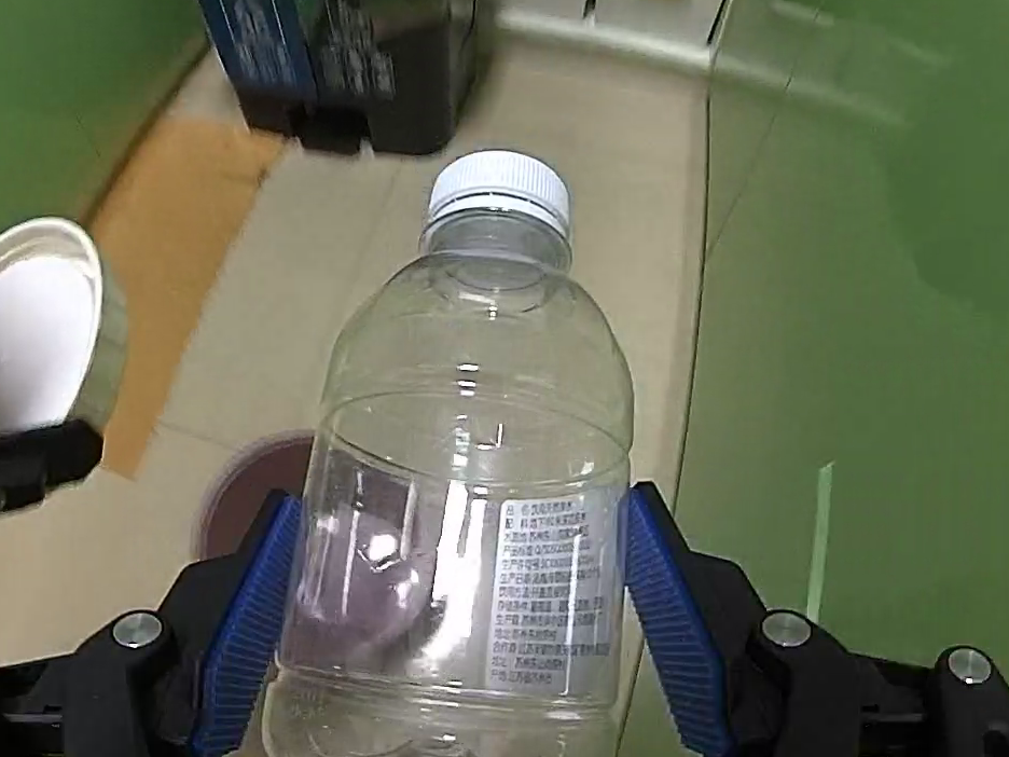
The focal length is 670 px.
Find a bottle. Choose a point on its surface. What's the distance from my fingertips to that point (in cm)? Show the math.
Where the fingertips would meet: at (461, 519), depth ≈ 12.9 cm
Bottle: at (446, 658), depth ≈ 9.4 cm
Ahead = object depth − fingertip depth = 9.4 − 12.9 = -3.5 cm
Right of the fingertips ≈ -0.2 cm
Down from the fingertips ≈ 1.3 cm
Straight-line distance = √(ahead² + right² + down²) = √((-3.5)² + (-0.2)² + 1.3²) = 3.7 cm
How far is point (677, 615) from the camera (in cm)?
8.4
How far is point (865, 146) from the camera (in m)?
0.350
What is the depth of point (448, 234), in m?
0.139
